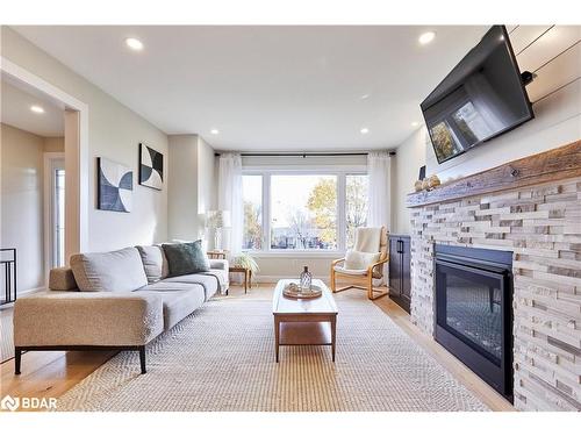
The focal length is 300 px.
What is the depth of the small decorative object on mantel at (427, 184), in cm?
276.0
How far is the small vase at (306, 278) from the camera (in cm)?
294.5
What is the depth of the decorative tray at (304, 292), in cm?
275.4
